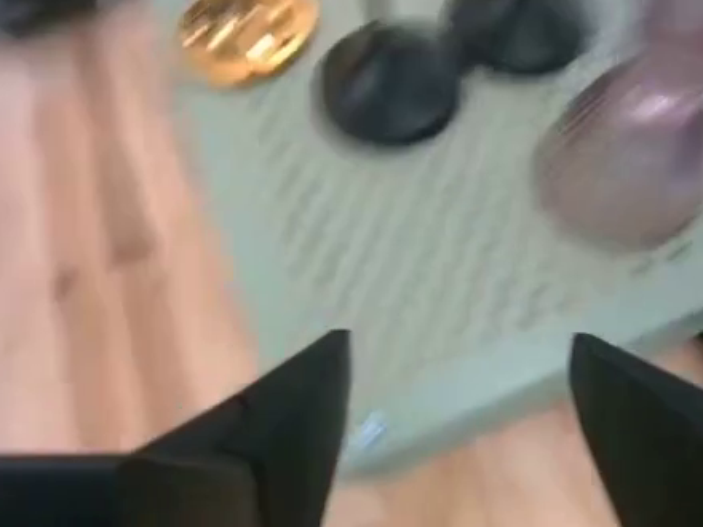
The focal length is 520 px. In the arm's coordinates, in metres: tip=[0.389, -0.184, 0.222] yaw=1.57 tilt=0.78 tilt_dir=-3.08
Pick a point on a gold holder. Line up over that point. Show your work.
Gold holder: at (246, 24)
Going straight down, the gripper lands at: (458, 410)
Error right in the image ≈ -0.094 m
Error up in the image ≈ 0.175 m
Image right, in the arm's axes = (cos(yaw), sin(yaw)) = (cos(1.57), sin(1.57)) = (0.001, 1.000)
Image up, in the arm's axes = (-sin(yaw), cos(yaw)) = (-1.000, 0.001)
Move = error right × image right + error up × image up = -0.094 × (0.001, 1.000) + 0.175 × (-1.000, 0.001) = (-0.175, -0.094) m
Goal = tip + move = (0.389, -0.184) + (-0.175, -0.094) = (0.214, -0.278) m
Distance to move = √((-0.175)² + (-0.094)²) = 0.199 m
Already lined up (within 0.02 m)? 0.199 ≥ 0.02, so no
